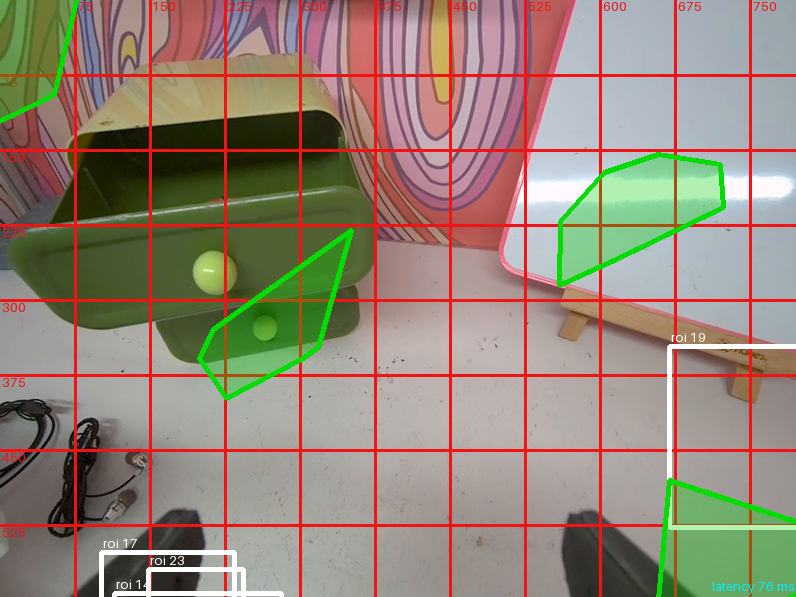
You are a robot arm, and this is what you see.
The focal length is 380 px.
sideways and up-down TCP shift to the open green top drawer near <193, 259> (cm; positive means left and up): 12.2, 1.2
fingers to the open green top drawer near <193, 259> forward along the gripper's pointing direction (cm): 16.1
